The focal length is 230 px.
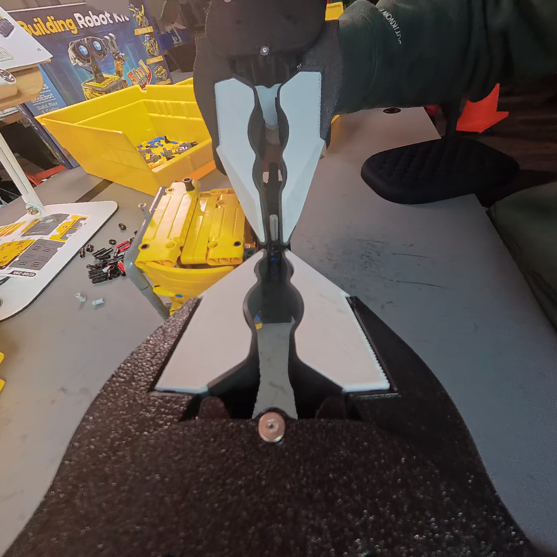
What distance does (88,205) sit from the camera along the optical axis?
384 millimetres

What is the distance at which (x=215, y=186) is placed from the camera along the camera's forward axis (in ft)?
1.260

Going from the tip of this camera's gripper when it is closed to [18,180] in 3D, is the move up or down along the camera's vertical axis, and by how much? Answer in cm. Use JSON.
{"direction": "up", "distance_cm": 12.1}

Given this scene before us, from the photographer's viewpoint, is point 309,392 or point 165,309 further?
point 165,309

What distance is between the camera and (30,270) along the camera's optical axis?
0.283 metres

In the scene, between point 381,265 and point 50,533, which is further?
point 381,265

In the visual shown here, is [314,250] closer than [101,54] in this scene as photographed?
Yes

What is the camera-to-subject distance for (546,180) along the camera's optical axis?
11.97 inches

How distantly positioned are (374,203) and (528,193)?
0.148 metres

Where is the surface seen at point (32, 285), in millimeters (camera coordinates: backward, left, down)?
(-270, 285, 9)

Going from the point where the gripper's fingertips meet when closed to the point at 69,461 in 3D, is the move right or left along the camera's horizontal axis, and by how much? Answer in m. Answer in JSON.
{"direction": "left", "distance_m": 0.044}

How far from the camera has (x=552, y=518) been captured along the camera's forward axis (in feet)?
0.382

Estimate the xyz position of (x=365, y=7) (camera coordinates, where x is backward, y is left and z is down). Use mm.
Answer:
(-197, -73, -228)

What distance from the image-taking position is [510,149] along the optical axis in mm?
1714

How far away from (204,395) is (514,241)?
0.995 feet

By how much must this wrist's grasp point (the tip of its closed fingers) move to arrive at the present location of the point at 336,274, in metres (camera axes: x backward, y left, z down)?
(-0.083, -0.058, 0.010)

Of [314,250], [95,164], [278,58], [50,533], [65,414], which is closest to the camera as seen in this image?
[50,533]

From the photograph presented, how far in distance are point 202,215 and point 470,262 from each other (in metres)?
0.249

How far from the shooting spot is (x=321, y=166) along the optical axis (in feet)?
1.276

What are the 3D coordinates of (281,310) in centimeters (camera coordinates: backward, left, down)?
(-16.2, -0.2, 2.2)

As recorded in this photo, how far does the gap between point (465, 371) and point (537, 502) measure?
0.066 meters

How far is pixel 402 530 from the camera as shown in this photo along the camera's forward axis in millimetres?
39

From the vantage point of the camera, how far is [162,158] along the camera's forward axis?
473 millimetres

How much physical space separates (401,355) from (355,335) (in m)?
0.015

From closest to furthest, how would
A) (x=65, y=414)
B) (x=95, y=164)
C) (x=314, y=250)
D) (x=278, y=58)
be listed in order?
(x=278, y=58)
(x=65, y=414)
(x=314, y=250)
(x=95, y=164)

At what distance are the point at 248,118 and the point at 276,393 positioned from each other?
0.183 m

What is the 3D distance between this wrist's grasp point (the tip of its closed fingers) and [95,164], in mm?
456
